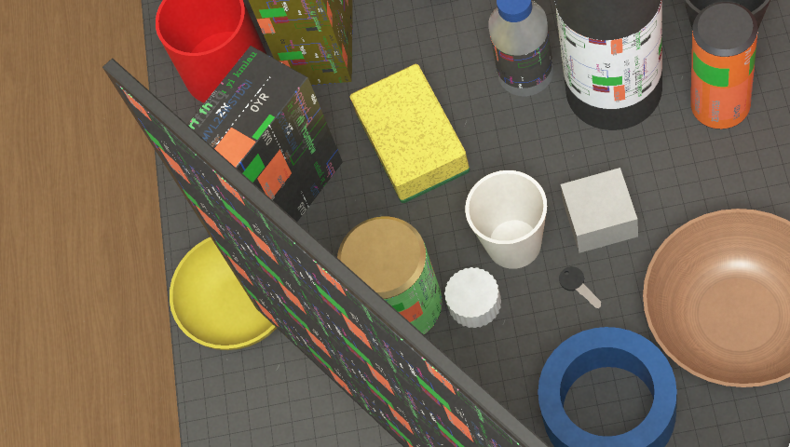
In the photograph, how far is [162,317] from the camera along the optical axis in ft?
7.874

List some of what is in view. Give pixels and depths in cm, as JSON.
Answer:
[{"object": "box", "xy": [271, 130], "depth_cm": 129.5}, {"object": "block", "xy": [599, 209], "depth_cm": 134.1}]

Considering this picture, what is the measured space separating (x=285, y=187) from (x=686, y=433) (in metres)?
0.403

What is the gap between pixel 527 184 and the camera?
1.328m

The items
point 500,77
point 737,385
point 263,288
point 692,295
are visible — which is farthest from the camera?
point 500,77

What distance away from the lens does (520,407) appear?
1.316 metres

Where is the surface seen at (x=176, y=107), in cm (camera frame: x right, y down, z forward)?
(-21.0, -11.2, 149.7)

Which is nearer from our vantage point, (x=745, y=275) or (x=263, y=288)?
(x=263, y=288)

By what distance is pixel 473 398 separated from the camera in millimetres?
782

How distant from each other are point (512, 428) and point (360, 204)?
26.26 inches

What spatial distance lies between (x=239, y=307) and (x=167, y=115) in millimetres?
529

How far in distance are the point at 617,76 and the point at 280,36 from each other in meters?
0.306

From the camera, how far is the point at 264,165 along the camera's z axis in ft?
4.312

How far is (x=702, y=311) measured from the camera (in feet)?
4.336

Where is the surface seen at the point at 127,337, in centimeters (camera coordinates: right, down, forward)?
(-41.2, 17.6, 239.5)

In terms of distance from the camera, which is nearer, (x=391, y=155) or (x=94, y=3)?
(x=391, y=155)

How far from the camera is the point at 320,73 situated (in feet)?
4.799

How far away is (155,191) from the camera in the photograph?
249.7 centimetres
